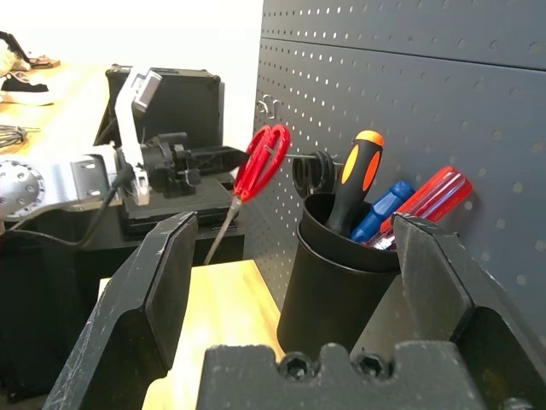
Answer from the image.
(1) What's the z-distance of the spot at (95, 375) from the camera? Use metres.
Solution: 0.064
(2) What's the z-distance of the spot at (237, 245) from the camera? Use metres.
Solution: 1.009
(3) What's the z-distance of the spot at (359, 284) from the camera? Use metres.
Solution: 0.217
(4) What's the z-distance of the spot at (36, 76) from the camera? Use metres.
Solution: 1.656
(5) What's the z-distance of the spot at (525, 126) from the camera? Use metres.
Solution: 0.192
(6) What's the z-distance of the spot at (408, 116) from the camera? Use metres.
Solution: 0.275
